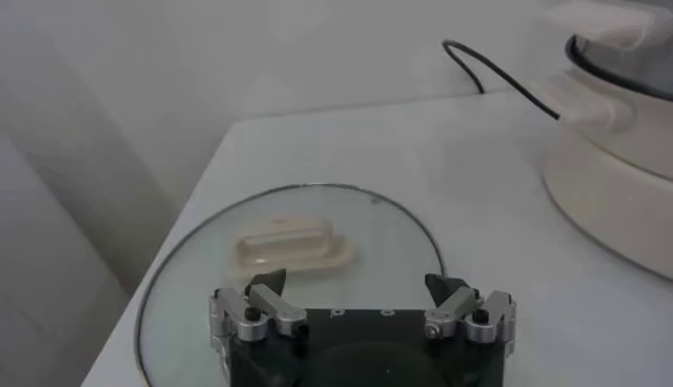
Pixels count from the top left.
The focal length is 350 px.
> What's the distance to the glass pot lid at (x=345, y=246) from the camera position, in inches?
12.1 inches
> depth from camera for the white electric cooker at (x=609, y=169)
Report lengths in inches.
11.3 inches
